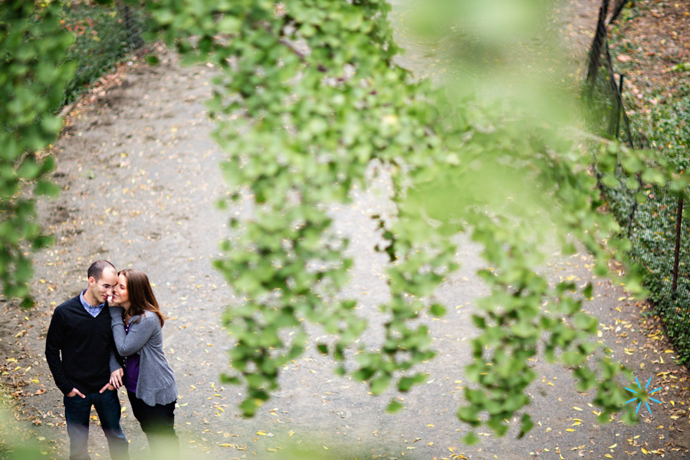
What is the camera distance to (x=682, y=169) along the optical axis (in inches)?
552

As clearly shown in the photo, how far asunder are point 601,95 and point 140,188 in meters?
13.9

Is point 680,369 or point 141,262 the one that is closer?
point 680,369

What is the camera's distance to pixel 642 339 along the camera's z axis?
39.4ft

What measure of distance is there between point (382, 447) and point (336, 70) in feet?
23.8

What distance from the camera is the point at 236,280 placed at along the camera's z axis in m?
3.17

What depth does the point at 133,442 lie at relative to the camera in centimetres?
1009

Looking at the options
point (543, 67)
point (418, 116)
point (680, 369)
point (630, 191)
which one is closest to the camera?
point (543, 67)

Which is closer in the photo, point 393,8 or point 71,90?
point 393,8

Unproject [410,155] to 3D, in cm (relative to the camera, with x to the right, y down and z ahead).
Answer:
(18, -21, 309)

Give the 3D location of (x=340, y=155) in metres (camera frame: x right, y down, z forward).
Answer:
(-0.01, -0.21, 3.03)

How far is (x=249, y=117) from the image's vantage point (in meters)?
3.26

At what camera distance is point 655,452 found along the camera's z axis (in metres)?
9.59

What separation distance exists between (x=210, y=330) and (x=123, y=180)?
6.39 metres

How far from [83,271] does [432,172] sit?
41.7ft

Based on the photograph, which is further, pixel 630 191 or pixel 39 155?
pixel 39 155

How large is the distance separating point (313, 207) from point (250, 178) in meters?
0.19

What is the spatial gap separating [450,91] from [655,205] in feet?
35.7

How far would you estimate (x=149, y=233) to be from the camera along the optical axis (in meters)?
16.6

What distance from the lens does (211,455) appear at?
363 inches

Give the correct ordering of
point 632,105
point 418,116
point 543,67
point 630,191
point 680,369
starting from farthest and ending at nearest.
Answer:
point 632,105 → point 630,191 → point 680,369 → point 418,116 → point 543,67

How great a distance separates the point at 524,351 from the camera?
10.9ft

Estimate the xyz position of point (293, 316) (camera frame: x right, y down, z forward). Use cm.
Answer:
(-15, 25, 314)
